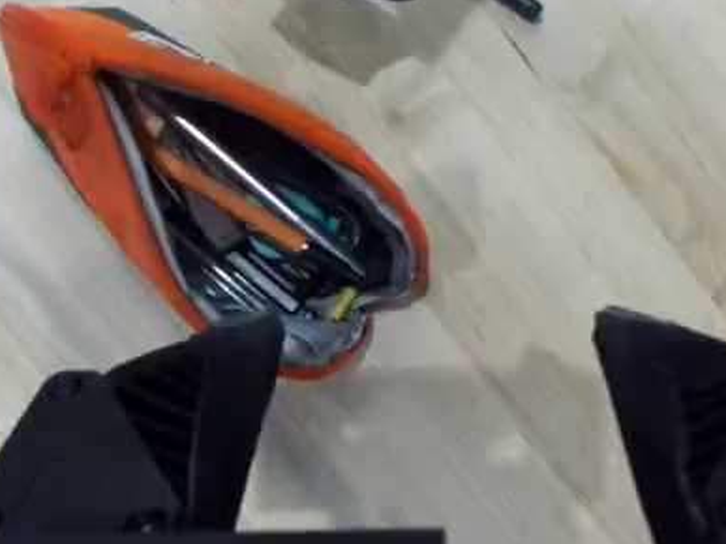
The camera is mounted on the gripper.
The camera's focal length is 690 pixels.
Estimate how far from the lens the orange pen near x=229, y=196 is. Reply in plain English.
About 34.4 centimeters.
What's the camera's distance to the spot at x=77, y=216? Reply in plain English.
Estimated at 38.3 centimeters.
What distance separates the spot at x=603, y=415 from the camera? Reply in plain English.
That's 37.9 centimeters.
Can you tell how far the spot at x=60, y=190 is from the camera? Reply in plain English.
It's roughly 38.4 centimeters from the lens.
Which has the larger depth value, the spot at x=693, y=175 or the spot at x=66, y=109? Reply in plain English.
That's the spot at x=693, y=175.
I need to know if the spot at x=211, y=17 is closer than 20 centimeters to the camera.
Nope.
Does the gap between the lens and the spot at x=233, y=244 exceed 50 centimeters?
Nope.
